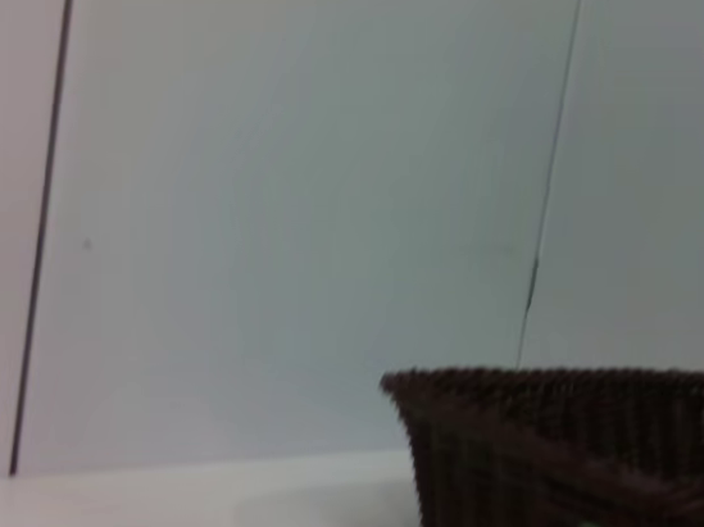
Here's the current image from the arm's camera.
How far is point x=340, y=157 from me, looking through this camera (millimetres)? It's about 588 mm away.
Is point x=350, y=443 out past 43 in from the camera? No.
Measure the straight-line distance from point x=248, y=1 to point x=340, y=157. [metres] approx 0.128 m
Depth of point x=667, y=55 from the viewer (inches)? 28.4 in.
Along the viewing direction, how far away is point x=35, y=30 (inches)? Estimated at 18.6 in.
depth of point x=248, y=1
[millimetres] 530 mm from the camera.
